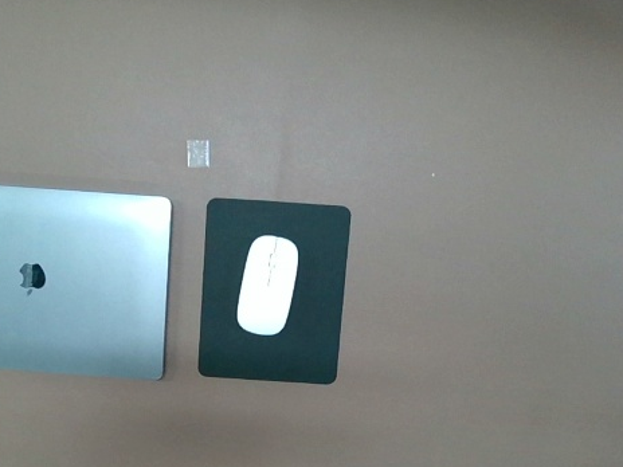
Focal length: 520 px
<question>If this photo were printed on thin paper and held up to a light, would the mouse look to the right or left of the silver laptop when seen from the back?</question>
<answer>left</answer>
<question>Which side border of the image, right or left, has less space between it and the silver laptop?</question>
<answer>left</answer>
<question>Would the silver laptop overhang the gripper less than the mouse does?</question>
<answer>no</answer>
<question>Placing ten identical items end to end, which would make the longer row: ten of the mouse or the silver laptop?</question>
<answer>the silver laptop</answer>
